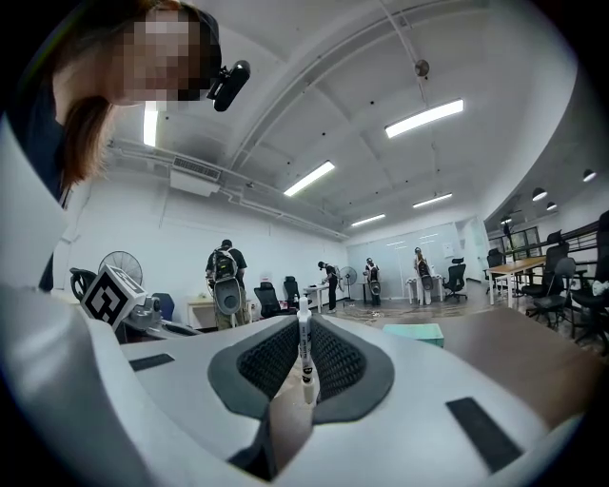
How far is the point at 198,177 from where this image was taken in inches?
85.02

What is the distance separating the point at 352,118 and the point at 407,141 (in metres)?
1.454

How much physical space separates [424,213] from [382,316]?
3.838 m

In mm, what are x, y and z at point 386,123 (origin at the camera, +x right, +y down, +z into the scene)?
(1533, -2294, 2018)

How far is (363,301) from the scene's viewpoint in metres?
4.729

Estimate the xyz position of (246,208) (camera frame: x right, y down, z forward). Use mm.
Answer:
(-1539, -936, 3557)

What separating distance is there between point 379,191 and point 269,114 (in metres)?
4.016

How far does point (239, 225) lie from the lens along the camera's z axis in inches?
131.28

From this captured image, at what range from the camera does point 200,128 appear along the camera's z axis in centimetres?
173.8

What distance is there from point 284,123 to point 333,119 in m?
0.873

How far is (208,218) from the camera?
2.835m

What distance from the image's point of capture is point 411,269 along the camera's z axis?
4.136 m

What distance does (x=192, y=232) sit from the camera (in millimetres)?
2542

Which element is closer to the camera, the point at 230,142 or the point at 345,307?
the point at 230,142

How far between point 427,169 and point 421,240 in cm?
226.9

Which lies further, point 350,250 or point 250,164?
point 350,250

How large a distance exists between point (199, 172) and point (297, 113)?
6.566ft

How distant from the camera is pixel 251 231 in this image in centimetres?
353.4

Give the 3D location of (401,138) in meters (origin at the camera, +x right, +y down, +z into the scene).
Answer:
(2.035, -2.264, 2.315)

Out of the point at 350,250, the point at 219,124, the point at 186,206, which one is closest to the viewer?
the point at 219,124

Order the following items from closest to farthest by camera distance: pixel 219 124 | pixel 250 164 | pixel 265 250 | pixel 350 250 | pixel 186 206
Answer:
pixel 219 124
pixel 186 206
pixel 250 164
pixel 265 250
pixel 350 250

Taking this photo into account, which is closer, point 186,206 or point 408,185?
point 186,206

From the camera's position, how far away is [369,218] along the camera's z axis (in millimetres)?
4583
